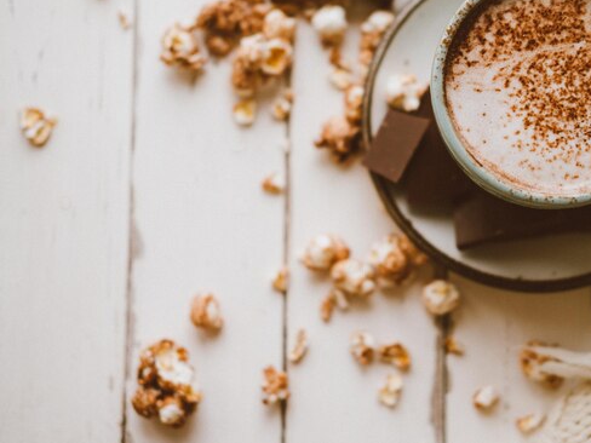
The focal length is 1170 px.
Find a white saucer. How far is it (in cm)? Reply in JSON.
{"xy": [523, 253], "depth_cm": 51.4}
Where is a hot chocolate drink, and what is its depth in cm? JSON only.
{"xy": [557, 86], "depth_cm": 46.6}
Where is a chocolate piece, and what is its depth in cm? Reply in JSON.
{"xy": [521, 220], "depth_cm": 50.2}
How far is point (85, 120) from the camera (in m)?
0.568
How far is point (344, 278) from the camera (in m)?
0.542
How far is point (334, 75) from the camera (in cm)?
55.8
